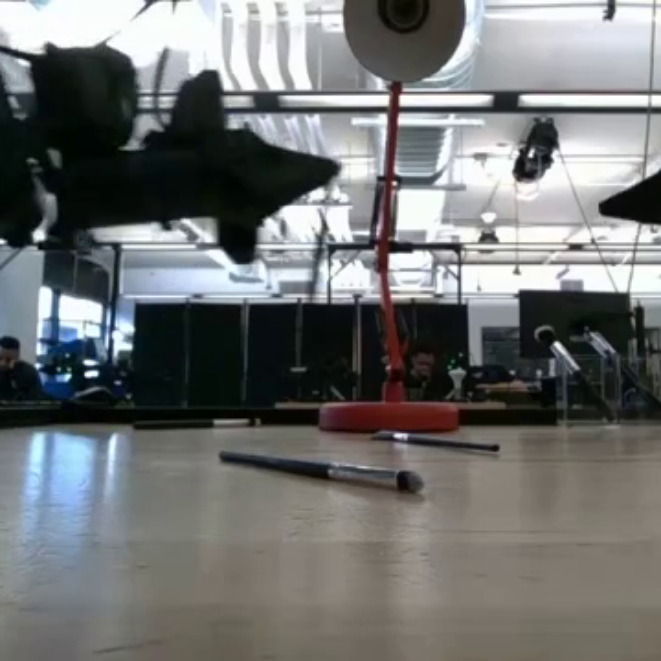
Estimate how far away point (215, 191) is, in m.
0.450
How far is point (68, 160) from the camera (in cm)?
44.3
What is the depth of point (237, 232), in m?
0.527
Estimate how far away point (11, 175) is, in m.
0.414
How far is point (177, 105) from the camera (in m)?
0.472
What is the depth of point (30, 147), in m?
0.419
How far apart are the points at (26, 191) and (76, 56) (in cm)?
11.1
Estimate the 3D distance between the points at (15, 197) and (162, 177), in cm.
9.9
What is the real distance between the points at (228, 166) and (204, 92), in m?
0.049
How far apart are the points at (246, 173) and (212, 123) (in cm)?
6.8
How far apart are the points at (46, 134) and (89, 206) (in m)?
0.056
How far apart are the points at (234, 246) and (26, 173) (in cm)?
16.5
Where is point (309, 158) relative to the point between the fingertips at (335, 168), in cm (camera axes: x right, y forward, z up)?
-2.0, -1.1, 0.4
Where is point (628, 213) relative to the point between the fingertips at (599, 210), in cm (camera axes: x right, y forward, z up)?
1.8, -2.3, -0.8
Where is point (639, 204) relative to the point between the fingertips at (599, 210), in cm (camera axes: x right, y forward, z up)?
2.4, -3.0, -0.1
